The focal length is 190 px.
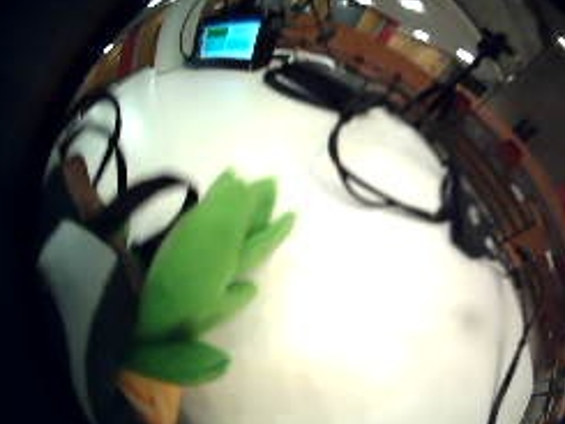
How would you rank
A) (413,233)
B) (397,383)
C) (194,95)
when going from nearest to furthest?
(397,383), (413,233), (194,95)

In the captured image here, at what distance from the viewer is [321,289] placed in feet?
0.37

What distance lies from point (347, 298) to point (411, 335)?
0.06 meters

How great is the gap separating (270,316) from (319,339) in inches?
1.27

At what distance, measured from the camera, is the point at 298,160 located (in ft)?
0.59

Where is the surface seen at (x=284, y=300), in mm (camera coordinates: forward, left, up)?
(106, 1, -53)

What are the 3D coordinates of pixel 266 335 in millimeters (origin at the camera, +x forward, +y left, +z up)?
(93, 13, -68)

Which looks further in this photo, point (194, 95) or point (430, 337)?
point (194, 95)

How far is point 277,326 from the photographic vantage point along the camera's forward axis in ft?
0.32

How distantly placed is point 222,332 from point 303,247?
0.250 feet

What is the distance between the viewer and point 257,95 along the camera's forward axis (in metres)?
0.26

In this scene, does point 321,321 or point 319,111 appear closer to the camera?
point 321,321

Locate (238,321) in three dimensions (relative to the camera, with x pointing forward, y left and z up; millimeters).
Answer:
(96, 29, -60)

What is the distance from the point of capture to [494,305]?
4.24 inches

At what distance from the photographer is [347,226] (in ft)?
0.47

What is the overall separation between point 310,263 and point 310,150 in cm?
12.3

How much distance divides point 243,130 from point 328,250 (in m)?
0.15

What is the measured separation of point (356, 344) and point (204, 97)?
32.5 cm

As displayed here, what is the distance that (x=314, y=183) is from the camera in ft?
0.55

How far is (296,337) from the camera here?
0.09m

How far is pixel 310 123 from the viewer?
232 mm

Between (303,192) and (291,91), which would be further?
(291,91)

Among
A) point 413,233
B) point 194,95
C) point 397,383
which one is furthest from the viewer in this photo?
point 194,95
